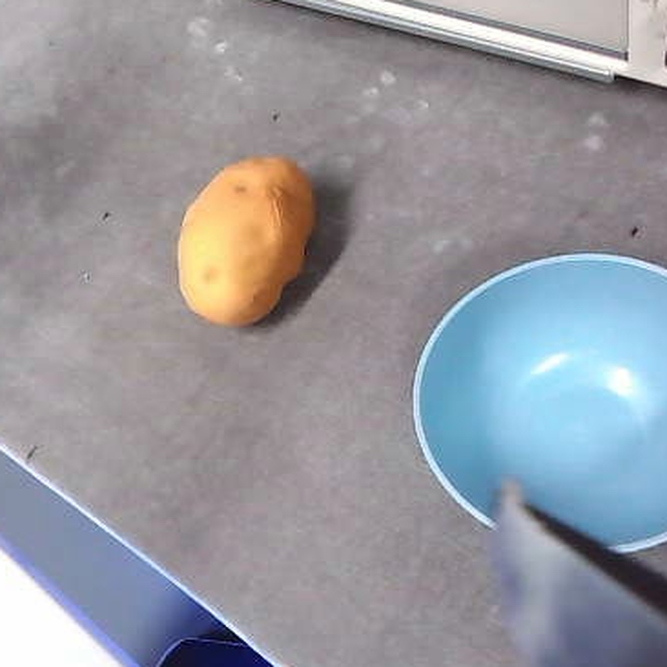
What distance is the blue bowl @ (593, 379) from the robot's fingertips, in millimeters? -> Distance is 282 mm.
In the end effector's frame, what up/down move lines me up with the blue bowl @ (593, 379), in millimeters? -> You'd move 70 mm down.
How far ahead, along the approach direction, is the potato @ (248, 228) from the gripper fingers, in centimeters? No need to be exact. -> Something like 29 cm.
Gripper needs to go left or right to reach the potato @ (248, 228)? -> It's right for the potato @ (248, 228).
